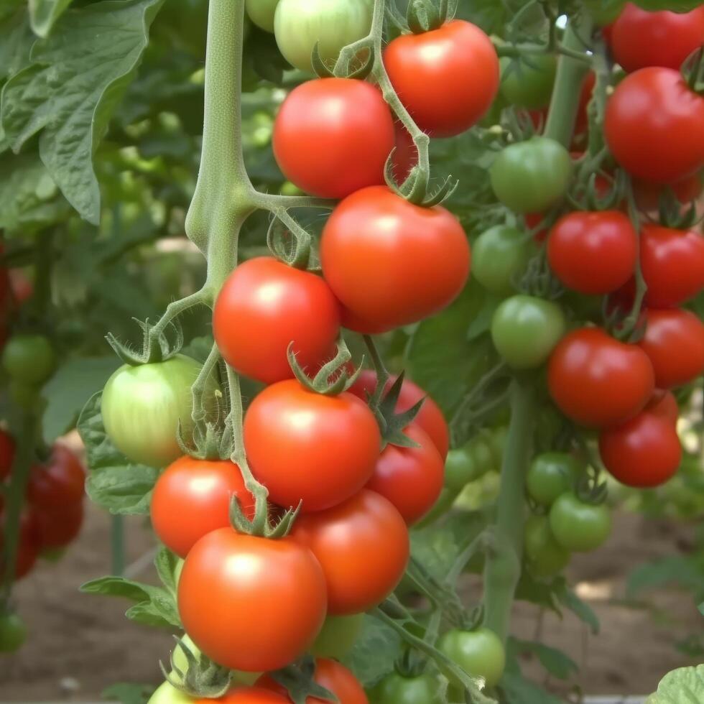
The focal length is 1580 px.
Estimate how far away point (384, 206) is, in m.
0.64
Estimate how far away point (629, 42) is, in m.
0.94
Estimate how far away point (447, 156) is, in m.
1.09
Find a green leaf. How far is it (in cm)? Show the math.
Location: (112, 468)
Edges: (83, 407), (136, 512)
Apparent size = √((136 - 83)² + (512 - 407)²) = 118 px
True size ≈ 6.0 cm
Distance = focal length × true size / apparent size = 1580 × 6.0 / 118 = 80.3 cm
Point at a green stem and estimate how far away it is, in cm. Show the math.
Location: (509, 515)
Edges: (496, 633), (524, 381)
Apparent size = √((524 - 496)² + (633 - 381)²) = 254 px
True size ≈ 16.5 cm
Distance = focal length × true size / apparent size = 1580 × 16.5 / 254 = 102.6 cm
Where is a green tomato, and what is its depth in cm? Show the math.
Location: (151, 409)
Edges: (120, 450), (190, 358)
Apparent size = √((190 - 120)² + (450 - 358)²) = 116 px
True size ≈ 5.0 cm
Distance = focal length × true size / apparent size = 1580 × 5.0 / 116 = 68.1 cm
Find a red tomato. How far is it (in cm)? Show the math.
Location: (392, 259)
Edges: (320, 245), (468, 274)
Apparent size = √((468 - 320)² + (274 - 245)²) = 151 px
True size ≈ 6.2 cm
Distance = focal length × true size / apparent size = 1580 × 6.2 / 151 = 64.9 cm
